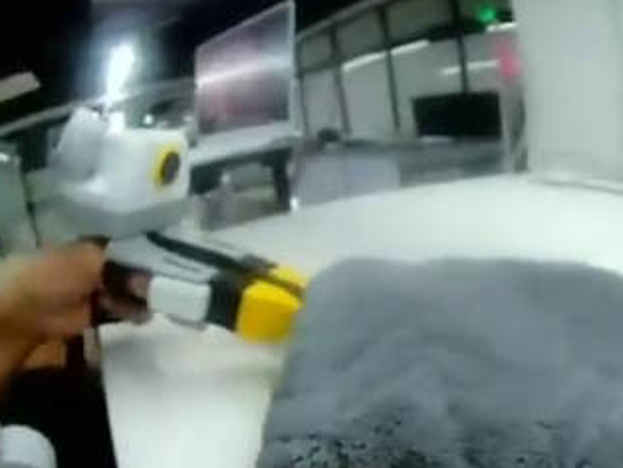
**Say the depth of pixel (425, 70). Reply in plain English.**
The estimated depth of pixel (425, 70) from the camera is 384 cm.

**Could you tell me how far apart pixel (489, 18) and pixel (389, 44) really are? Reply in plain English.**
A string stretched from pixel (489, 18) to pixel (389, 44) would measure 119 cm.

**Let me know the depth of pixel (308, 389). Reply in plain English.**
The range from the camera to pixel (308, 389) is 11 cm.

